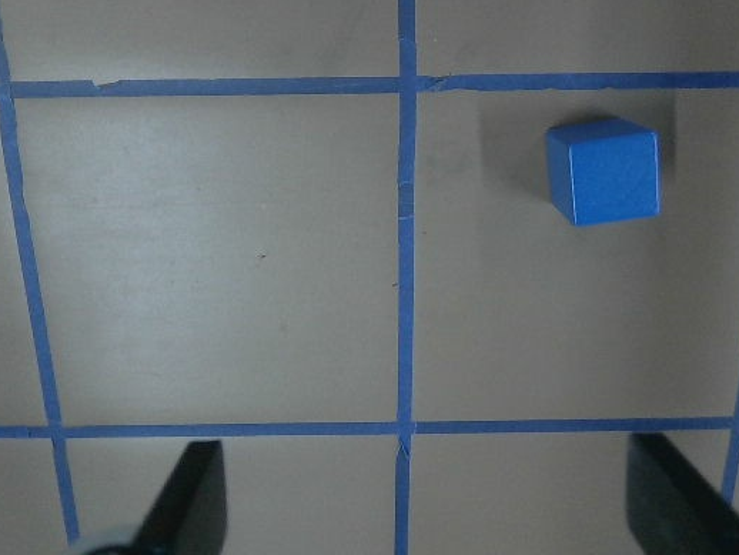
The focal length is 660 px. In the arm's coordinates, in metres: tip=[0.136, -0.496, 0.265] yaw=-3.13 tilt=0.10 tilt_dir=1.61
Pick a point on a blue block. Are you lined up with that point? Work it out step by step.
Blue block: pixel (605, 163)
Where the gripper would land: (390, 213)
Offset right in the image ≈ 0.117 m
Offset up in the image ≈ 0.038 m
Image right, in the arm's axes = (cos(yaw), sin(yaw)) = (cos(-3.13), sin(-3.13)) = (-1.000, -0.012)
Image up, in the arm's axes = (-sin(yaw), cos(yaw)) = (0.012, -1.000)
Move = offset right · image right + offset up · image up = 0.117 · (-1.000, -0.012) + 0.038 · (0.012, -1.000) = (-0.117, -0.039) m
Goal = tip + move = (0.136, -0.496) + (-0.117, -0.039) = (0.019, -0.535) m
Distance to move = √((-0.117)² + (-0.039)²) = 0.123 m
Lined up (within 0.02 m)? 0.123 ≥ 0.02, so no
